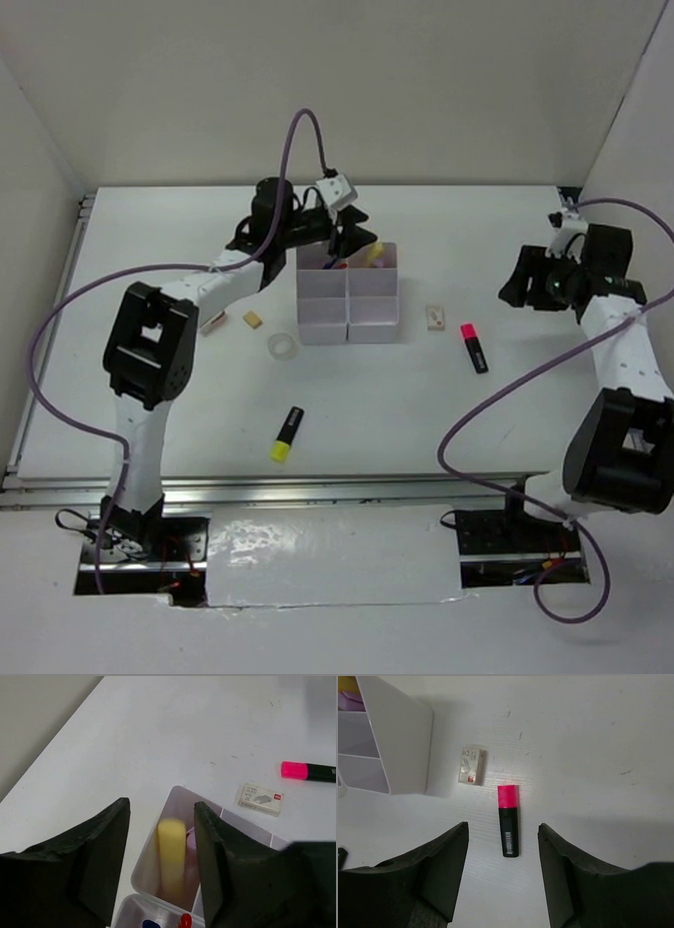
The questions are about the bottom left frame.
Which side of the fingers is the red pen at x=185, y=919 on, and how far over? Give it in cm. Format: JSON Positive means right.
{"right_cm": 1.7}
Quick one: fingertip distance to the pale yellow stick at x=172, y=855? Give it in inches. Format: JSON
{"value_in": 2.6}
